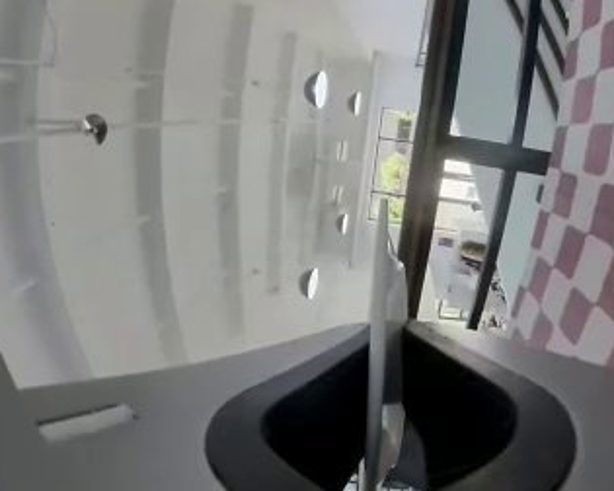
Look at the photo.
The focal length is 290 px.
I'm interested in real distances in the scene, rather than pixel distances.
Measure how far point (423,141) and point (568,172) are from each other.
The real-world distance between point (423,141) and point (568,172) is approximately 302 millimetres.

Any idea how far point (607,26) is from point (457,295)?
The Euclidean distance from point (607,26) to point (457,295) measures 6395 millimetres.

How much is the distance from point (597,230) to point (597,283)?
The real-world distance between point (597,230) and point (597,283) is approximately 80 millimetres.

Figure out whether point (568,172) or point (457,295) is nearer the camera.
Looking at point (457,295) and point (568,172), the camera sits closer to point (568,172).

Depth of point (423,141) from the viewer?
The distance between the lens and point (423,141) is 563 millimetres.

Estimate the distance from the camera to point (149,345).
The distance from the camera to point (149,345) is 3670 millimetres.

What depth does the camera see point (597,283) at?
Point (597,283) is at a depth of 301 millimetres.

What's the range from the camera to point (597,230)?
The z-distance from the camera to point (597,230) is 302 millimetres.

